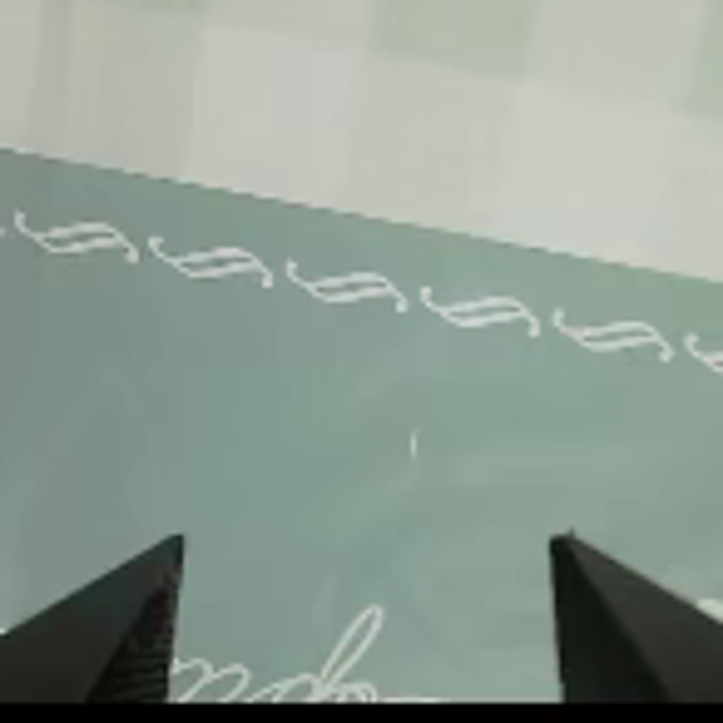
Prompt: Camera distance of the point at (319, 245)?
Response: Approximately 29.2 cm.

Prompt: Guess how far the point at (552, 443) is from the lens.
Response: Roughly 30.1 cm.

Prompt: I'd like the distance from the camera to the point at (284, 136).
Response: It's roughly 28.6 cm from the lens.

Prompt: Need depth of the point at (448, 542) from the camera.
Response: Depth: 30.8 cm.

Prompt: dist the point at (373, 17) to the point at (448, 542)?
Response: The distance is about 13.9 cm.

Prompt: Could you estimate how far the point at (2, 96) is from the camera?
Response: It's 28.4 cm away.

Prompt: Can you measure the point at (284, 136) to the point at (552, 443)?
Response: About 10.6 cm.

